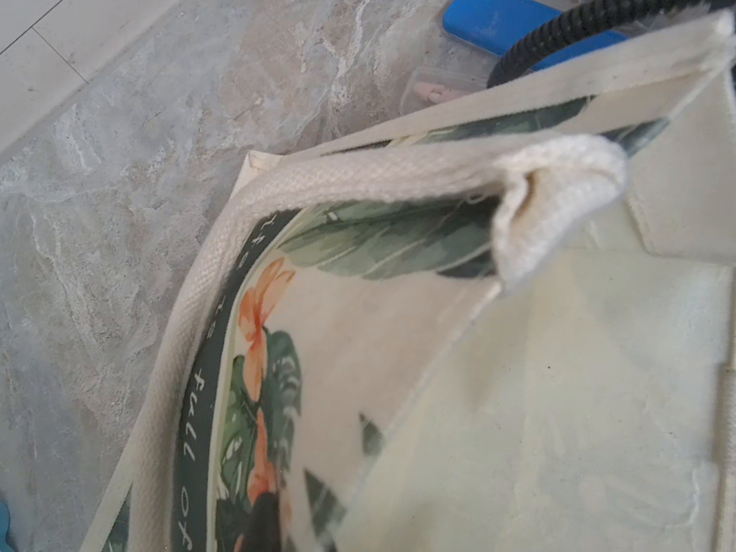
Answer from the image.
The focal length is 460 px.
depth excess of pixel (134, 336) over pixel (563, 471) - 111 mm
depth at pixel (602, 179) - 83 mm
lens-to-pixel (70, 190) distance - 445 mm
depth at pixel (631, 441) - 278 mm
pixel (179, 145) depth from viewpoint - 437 mm
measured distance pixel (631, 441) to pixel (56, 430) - 427 mm
